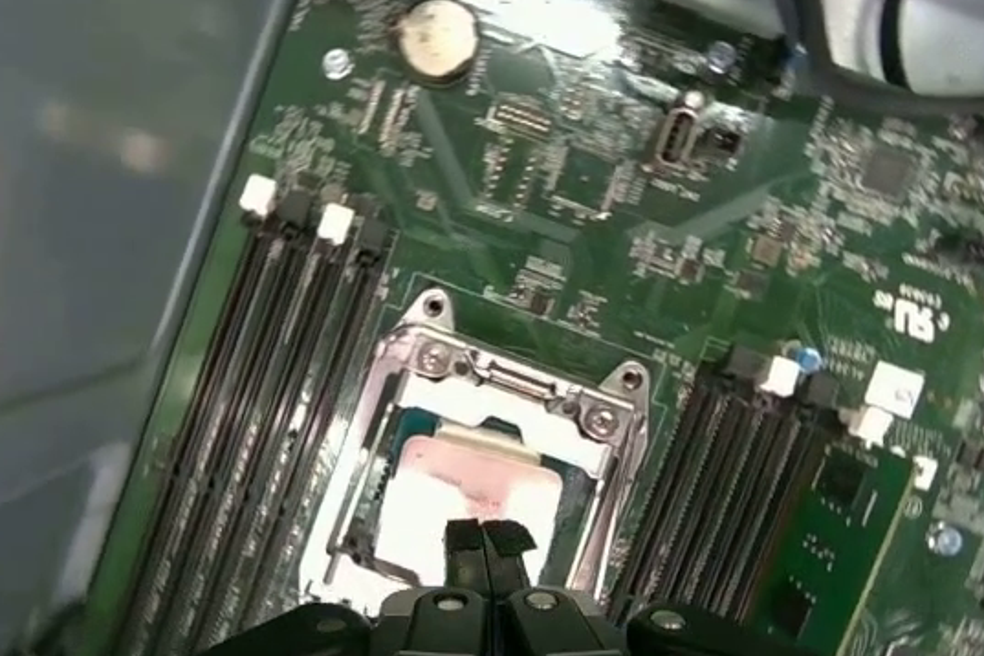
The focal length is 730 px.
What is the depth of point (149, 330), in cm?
18.4
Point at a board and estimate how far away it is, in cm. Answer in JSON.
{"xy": [579, 250], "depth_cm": 19.3}
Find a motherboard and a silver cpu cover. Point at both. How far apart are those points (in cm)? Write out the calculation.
Motherboard: at (550, 272), depth ≈ 19.3 cm
Silver cpu cover: at (466, 431), depth ≈ 18.9 cm
Difference in the image plane ≈ 4.7 cm
Depth difference = 19.3 - 18.9 = 0.4 cm
Total distance = sqrt(difference in the image plane^2 + depth difference^2) = sqrt(4.7^2 + 0.4^2) = 4.7 cm
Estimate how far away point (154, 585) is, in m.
0.20
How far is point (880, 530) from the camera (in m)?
0.16
